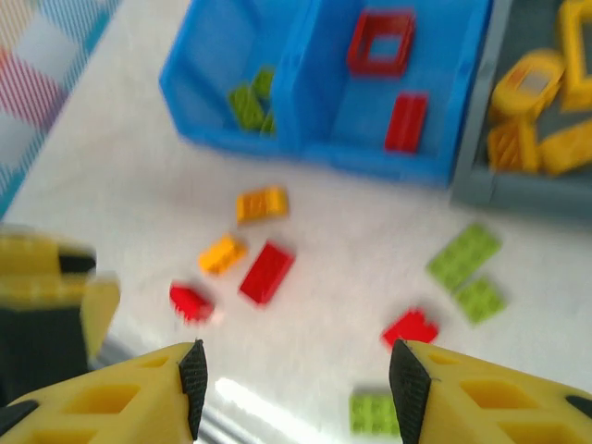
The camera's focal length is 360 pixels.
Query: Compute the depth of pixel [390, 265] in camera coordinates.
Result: 36.0cm.
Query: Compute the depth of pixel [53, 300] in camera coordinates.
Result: 16.3cm.
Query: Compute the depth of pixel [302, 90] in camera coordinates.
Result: 33.3cm.
